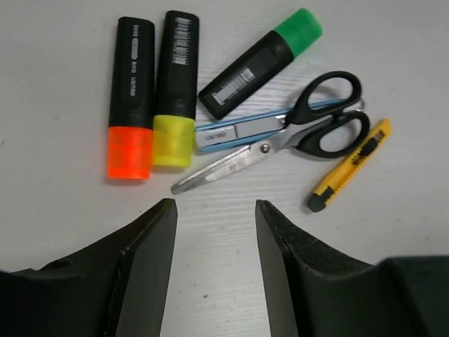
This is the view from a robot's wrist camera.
**Question:** For this image, determine the depth of the orange highlighter at 131,100. I need it in millimeters. Number only.
**Answer:** 196

**Question:** What distance separates the orange highlighter at 131,100 from the yellow highlighter at 175,91? I need it in millimeters. Number only.
**Answer:** 28

**Question:** Depth reading at the yellow-black cutter at 350,165? I need it in millimeters. Number only.
**Answer:** 244

**Question:** What's the z-distance of the spot at pixel 143,98 from the camera? I need it in millimeters. Number only.
**Answer:** 199

**Question:** How far away from the viewer does the spot at pixel 183,93 sit? I need it in millimeters. Number only.
**Answer:** 204

